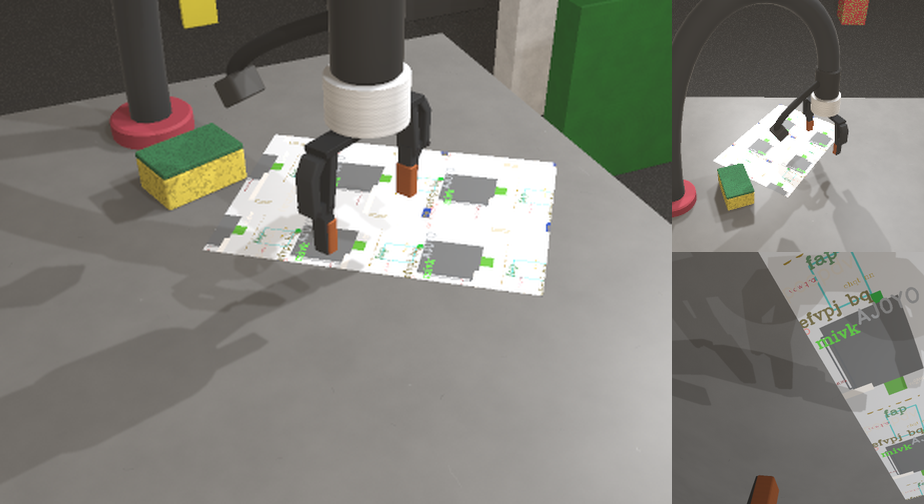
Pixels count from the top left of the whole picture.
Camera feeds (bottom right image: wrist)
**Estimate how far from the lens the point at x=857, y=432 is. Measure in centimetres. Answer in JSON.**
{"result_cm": 17.5}

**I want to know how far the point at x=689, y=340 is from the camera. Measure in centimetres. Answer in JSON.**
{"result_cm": 15.5}

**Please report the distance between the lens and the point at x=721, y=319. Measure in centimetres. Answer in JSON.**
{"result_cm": 14.2}

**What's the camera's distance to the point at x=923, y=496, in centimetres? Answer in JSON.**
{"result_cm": 21.8}

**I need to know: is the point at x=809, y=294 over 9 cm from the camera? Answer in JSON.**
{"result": true}

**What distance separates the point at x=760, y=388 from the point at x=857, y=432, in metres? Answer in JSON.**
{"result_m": 0.080}

